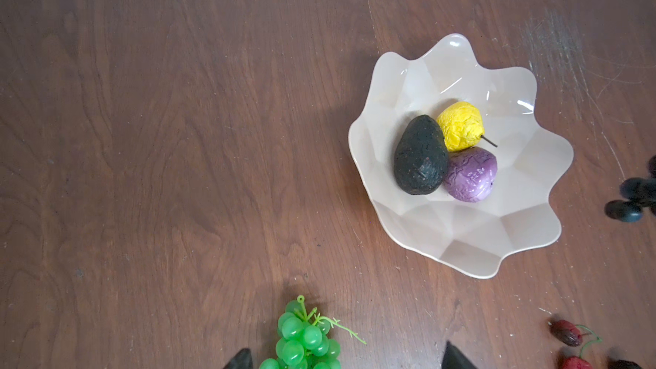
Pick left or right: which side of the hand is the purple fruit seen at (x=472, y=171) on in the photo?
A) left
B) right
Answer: B) right
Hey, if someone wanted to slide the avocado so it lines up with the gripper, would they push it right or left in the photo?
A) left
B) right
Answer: A) left
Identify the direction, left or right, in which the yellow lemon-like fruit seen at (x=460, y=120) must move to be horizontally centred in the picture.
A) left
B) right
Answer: A) left
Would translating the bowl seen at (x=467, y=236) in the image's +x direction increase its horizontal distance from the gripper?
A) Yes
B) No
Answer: A) Yes
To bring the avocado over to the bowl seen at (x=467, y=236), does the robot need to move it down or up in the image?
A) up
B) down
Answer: B) down
